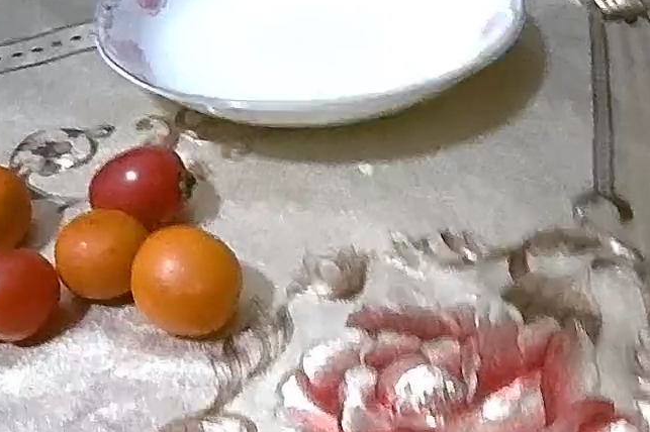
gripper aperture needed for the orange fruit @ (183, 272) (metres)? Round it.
0.03
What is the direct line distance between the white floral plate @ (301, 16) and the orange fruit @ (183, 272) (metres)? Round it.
0.17
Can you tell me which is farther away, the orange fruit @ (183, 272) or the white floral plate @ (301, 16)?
white floral plate
